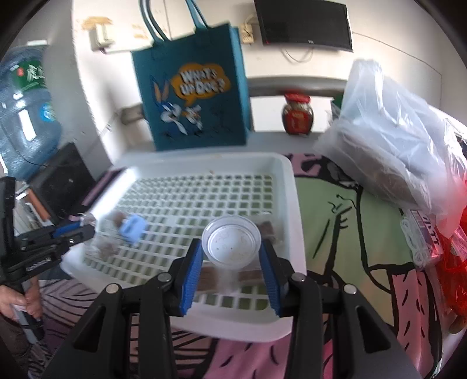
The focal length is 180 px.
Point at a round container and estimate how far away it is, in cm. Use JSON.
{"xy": [231, 240], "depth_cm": 12.9}
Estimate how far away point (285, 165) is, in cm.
24.7
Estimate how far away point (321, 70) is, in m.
1.04
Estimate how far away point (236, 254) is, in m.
0.12
